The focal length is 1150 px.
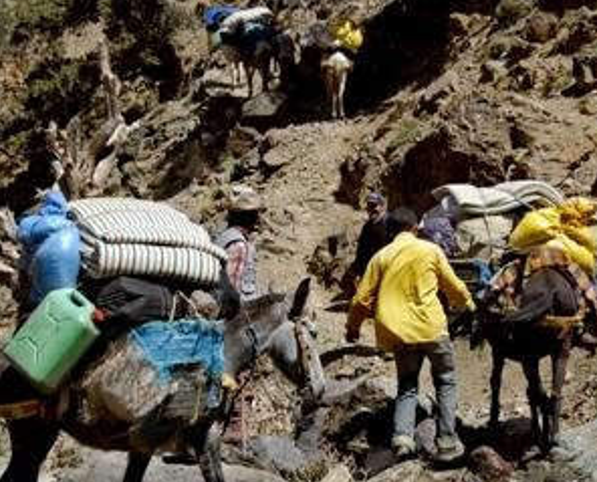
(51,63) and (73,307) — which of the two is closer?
(73,307)

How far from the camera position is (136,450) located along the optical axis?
8.48 metres

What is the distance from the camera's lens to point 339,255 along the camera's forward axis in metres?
18.7

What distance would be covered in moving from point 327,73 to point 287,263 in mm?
6070

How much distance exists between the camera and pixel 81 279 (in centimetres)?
819

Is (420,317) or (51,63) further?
(51,63)

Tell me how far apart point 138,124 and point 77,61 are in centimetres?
505

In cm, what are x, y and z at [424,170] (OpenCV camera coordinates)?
(198, -111, 1831)

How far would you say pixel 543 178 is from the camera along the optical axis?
16.9 metres

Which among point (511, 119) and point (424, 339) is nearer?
point (424, 339)

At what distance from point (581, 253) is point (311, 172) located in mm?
11436

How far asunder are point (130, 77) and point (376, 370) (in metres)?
19.1

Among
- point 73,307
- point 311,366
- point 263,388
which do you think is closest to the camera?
point 73,307

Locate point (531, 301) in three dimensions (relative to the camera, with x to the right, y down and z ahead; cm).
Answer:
(216, 57, 1078)

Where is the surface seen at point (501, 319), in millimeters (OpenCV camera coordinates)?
(1923, 750, 10985)

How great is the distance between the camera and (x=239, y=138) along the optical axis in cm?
2529

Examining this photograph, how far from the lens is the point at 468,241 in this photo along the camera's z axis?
14770 mm

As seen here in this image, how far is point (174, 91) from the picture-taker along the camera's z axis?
104 feet

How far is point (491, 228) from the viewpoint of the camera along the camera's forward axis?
48.5ft

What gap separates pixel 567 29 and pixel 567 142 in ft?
13.7

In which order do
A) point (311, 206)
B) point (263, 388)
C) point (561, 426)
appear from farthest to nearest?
point (311, 206)
point (263, 388)
point (561, 426)

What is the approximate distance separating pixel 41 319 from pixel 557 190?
390 inches

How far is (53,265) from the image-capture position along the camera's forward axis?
311 inches
